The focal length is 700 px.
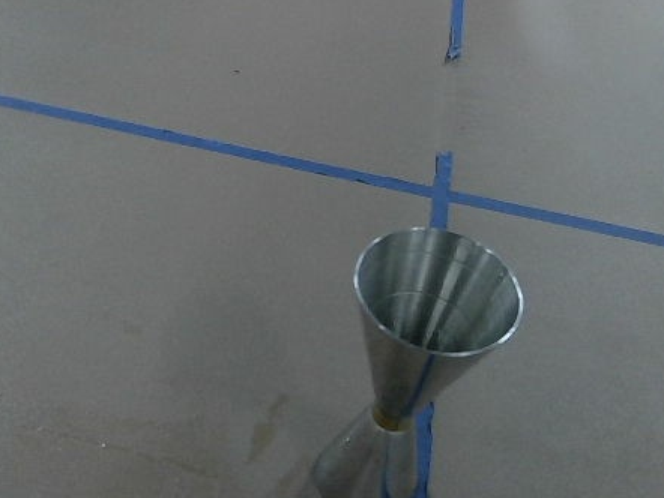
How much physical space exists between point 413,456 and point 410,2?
0.422 m

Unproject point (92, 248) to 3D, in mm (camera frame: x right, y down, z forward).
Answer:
(-118, 0, 343)

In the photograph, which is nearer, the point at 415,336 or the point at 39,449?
the point at 415,336

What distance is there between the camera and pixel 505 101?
0.491 meters

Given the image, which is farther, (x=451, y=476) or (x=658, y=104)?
(x=658, y=104)

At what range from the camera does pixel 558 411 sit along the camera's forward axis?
1.028ft

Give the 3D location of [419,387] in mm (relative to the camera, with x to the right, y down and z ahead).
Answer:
(26, 41, 203)

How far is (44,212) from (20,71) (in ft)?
0.431

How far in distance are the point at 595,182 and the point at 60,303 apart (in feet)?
1.050

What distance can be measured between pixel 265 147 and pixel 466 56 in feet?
0.642

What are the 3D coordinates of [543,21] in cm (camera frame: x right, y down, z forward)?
(17.4, -18.7, 58.3)

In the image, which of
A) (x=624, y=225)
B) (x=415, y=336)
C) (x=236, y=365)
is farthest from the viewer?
(x=624, y=225)

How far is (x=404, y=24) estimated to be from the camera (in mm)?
547

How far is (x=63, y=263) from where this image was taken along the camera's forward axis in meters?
0.335

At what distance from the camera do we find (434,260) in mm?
214

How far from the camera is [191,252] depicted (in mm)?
351

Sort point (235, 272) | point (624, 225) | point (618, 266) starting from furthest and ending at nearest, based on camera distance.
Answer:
point (624, 225)
point (618, 266)
point (235, 272)

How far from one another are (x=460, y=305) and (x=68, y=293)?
0.194 metres

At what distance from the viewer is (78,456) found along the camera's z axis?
0.267 meters

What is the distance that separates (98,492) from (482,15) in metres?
0.474

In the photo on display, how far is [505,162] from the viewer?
44.0cm

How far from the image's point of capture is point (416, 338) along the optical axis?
225 mm

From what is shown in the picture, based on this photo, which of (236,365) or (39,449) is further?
(236,365)
